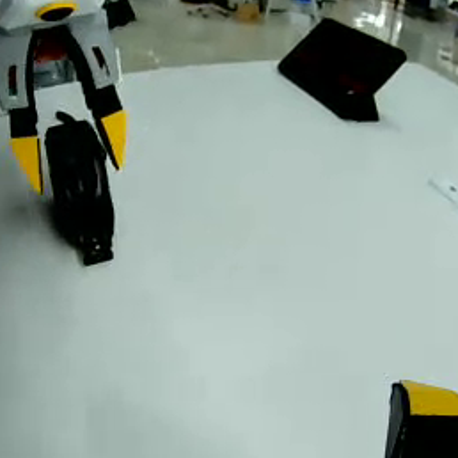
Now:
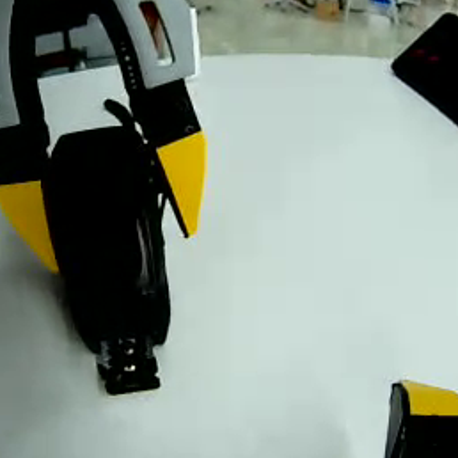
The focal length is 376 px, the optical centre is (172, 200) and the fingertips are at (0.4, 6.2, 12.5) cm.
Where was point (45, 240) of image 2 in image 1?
[40, 174]
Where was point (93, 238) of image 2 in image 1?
[73, 171]
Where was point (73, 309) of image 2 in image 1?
[59, 216]
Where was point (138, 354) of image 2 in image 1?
[100, 239]
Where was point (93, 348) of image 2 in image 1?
[71, 241]
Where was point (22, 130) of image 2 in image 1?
[29, 110]
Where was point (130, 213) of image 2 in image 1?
[92, 158]
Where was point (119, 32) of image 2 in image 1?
[81, 61]
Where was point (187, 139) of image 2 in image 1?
[116, 113]
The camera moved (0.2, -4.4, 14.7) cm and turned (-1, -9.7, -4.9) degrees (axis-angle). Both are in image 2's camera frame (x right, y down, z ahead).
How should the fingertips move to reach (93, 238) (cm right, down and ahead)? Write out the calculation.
In image 1: (73, 171)
Lens distortion: small
Without the rotation = (73, 171) rotated by (1, 9.7, 4.9) degrees = (142, 160)
Disparity in y = 160 - 238 = -78 px
Pixels from centre = 160 - 200 = -40 px
Depth = (focal length * move down - pixels from centre * move ahead) / disparity = (376 * (-4.4) - (-40) * 14.7) / (-78) = (-1654.4 - (-588)) / (-78) = -1066.4 / (-78) = 13.7 cm
Right of the camera = (x - centre x) * depth / focal length = (93 - 172) * 13.7 / 376 = -2.9 cm
Down from the camera = (y - centre y) * depth / focal length = (238 - 200) * 13.7 / 376 = 1.4 cm
Offset = (right, down, depth) - fingertips = (-2.9, 1.4, 13.7) - (0.4, 6.2, 12.5) = (-3.3, -4.8, 1.2) cm
Would the fingertips close on that exact spot? no
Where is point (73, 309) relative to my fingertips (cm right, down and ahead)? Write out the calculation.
In image 1: (59, 216)
Lens distortion: small
Without the rotation = (59, 216) rotated by (1, 9.7, 4.9) degrees = (125, 202)
Disparity in y = 202 - 309 = -107 px
Pixels from centre = 202 - 200 = 2 px
Depth = (focal length * move down - pixels from centre * move ahead) / disparity = (376 * (-4.4) - 2 * 14.7) / (-107) = (-1654.4 - 29.4) / (-107) = -1683.8 / (-107) = 15.7 cm
Right of the camera ~ -4.4 cm
Down from the camera ~ 4.8 cm
Offset = (right, down, depth) - fingertips = (-4.4, 4.8, 15.7) - (0.4, 6.2, 12.5) = (-4.8, -1.4, 3.2) cm
Would the fingertips close on that exact spot? no
